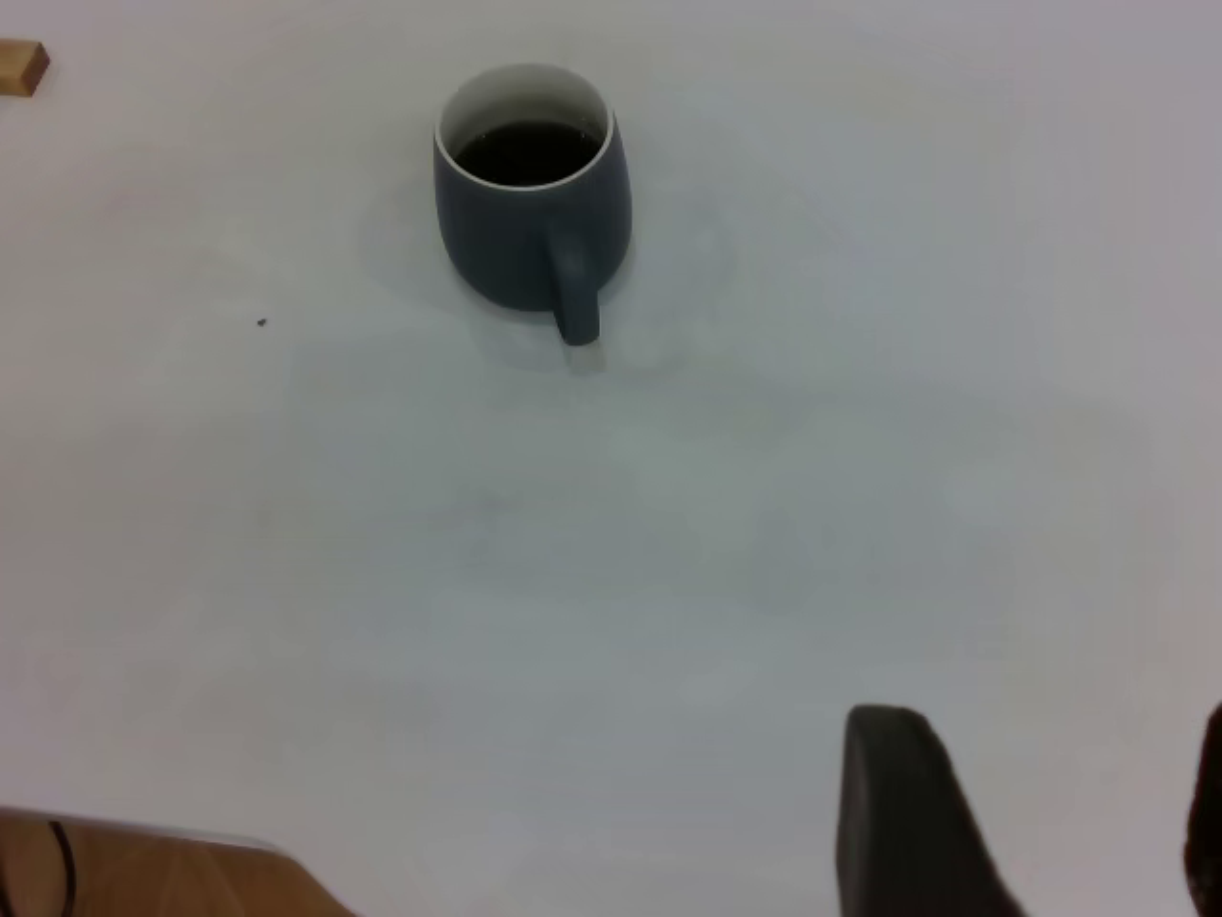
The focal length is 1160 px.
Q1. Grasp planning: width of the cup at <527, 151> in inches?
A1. 3.6

